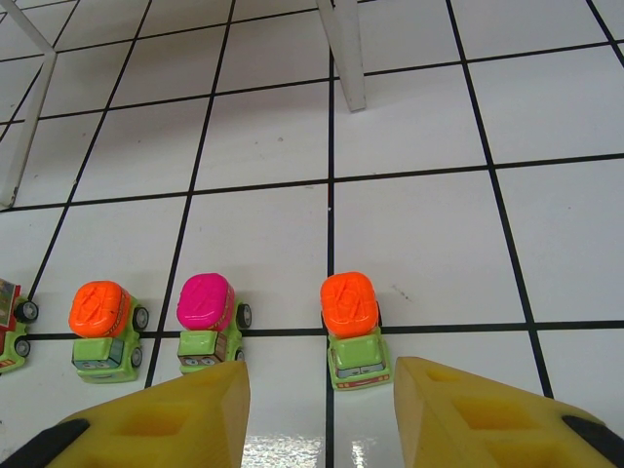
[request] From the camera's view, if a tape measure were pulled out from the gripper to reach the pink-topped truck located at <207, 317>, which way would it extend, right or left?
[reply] Left
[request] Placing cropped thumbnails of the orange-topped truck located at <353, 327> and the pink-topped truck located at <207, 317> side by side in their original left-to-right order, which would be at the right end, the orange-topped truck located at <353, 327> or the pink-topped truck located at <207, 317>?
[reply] The orange-topped truck
